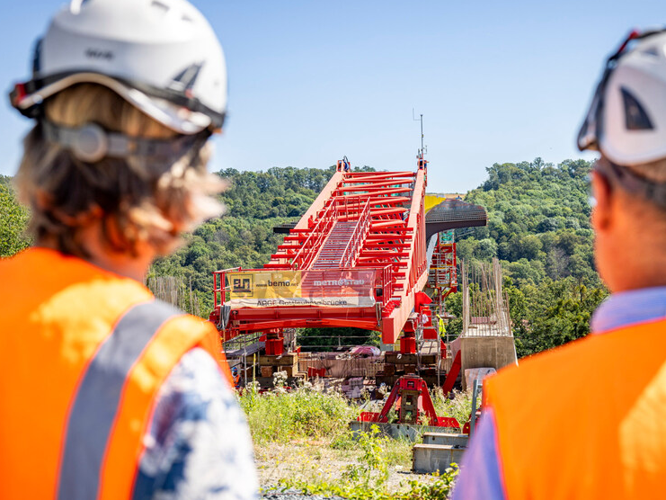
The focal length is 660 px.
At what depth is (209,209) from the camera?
4.43 ft

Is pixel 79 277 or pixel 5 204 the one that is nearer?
pixel 79 277

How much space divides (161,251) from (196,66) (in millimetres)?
417

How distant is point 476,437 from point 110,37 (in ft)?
3.41

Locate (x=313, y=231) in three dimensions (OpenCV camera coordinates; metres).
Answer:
(-0.69, -0.65, 23.46)

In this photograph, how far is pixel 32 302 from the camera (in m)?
1.15

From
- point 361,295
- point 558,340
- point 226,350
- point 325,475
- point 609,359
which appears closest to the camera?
point 609,359

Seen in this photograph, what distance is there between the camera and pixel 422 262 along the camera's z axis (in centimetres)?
2628

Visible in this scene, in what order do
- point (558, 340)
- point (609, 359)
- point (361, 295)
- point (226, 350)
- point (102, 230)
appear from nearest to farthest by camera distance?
1. point (609, 359)
2. point (102, 230)
3. point (361, 295)
4. point (226, 350)
5. point (558, 340)

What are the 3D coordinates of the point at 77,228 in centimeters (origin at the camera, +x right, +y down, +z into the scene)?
(-48, -4, 127)

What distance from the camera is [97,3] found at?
1378 millimetres

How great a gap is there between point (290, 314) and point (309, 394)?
2848 mm

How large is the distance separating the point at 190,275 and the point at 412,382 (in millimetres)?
51935

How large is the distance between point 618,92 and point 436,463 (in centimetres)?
822

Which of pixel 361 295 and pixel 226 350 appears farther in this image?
pixel 226 350

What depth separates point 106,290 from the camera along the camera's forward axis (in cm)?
118

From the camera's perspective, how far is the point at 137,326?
3.66ft

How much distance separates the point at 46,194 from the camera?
128 cm

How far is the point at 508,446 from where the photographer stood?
1.08m

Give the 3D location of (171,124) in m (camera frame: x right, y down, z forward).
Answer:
(-0.31, -0.24, 1.30)

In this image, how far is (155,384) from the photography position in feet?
3.53

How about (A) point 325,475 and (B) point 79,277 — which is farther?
(A) point 325,475

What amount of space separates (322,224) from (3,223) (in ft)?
63.2
